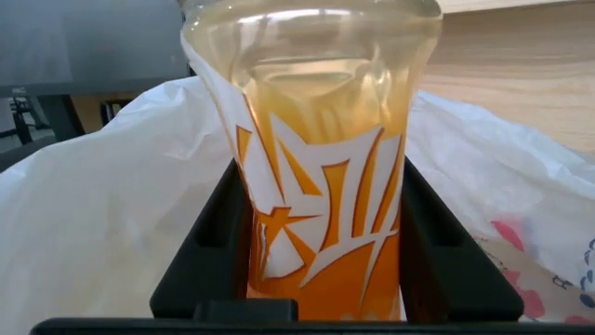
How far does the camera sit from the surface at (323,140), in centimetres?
I'd estimate 7.3 cm.
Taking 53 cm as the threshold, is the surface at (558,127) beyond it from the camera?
No
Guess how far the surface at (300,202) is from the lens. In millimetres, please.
77 mm, roughly.
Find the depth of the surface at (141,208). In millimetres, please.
It's 132 mm away.
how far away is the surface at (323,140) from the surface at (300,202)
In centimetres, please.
Somewhere around 1.7 cm.
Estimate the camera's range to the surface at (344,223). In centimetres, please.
It's about 7.8 cm away.
